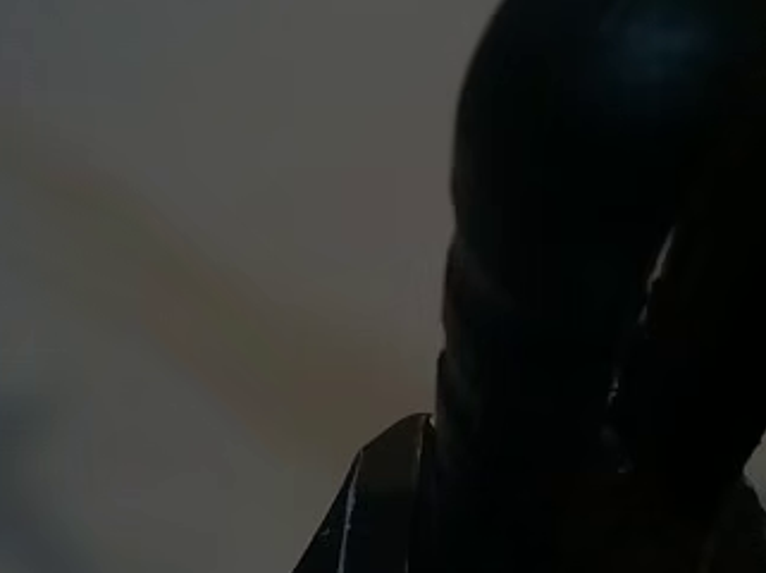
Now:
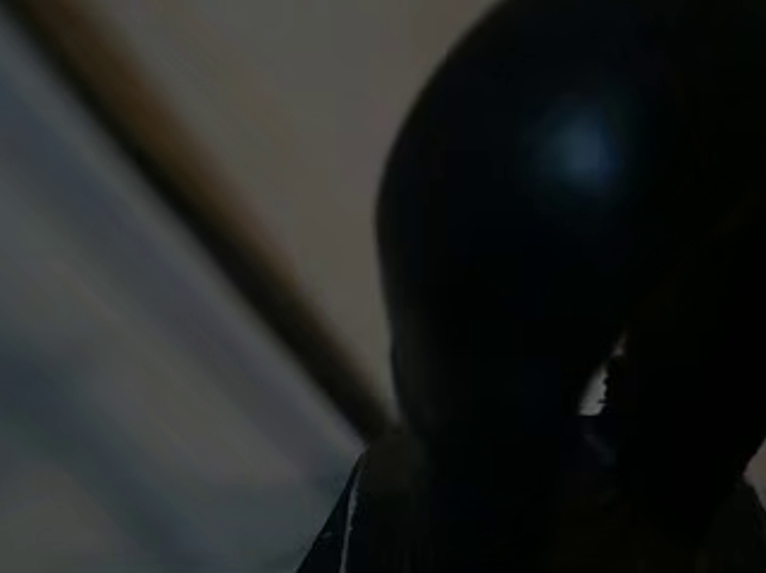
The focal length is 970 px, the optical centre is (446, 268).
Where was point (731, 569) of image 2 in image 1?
on the gripper
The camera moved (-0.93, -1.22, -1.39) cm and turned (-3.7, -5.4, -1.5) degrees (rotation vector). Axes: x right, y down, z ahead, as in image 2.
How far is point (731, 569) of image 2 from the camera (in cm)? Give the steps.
Match in image 1: it moves with the camera, so can't triangulate
Depth by eye ≈ 7.2 cm
